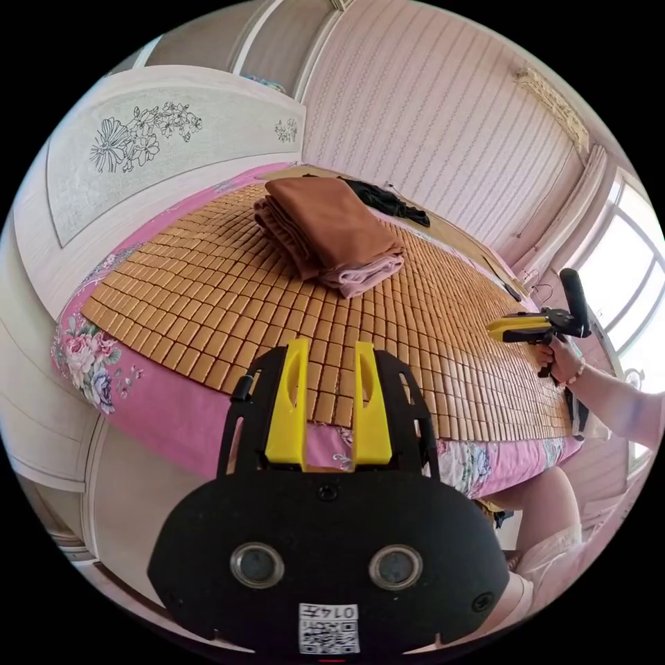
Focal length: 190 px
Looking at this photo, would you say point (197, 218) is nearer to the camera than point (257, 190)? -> yep
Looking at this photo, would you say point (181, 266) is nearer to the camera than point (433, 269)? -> yep
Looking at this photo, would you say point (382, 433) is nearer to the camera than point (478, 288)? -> yep
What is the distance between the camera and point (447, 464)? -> 24.1 centimeters
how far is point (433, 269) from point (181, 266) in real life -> 74.4 centimeters
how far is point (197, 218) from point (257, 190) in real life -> 34.8 centimeters
